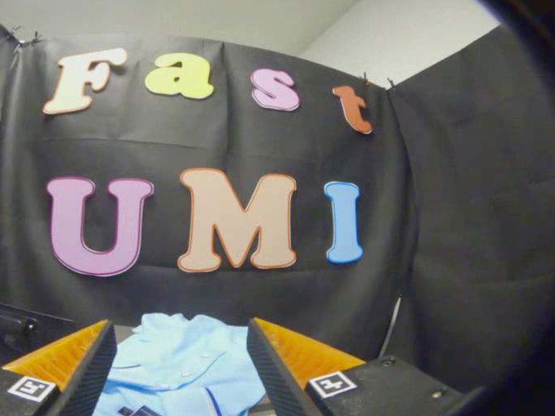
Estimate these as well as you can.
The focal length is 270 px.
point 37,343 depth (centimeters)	29
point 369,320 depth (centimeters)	81
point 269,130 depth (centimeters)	80
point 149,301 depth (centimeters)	58
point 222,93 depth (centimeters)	78
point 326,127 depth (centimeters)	90
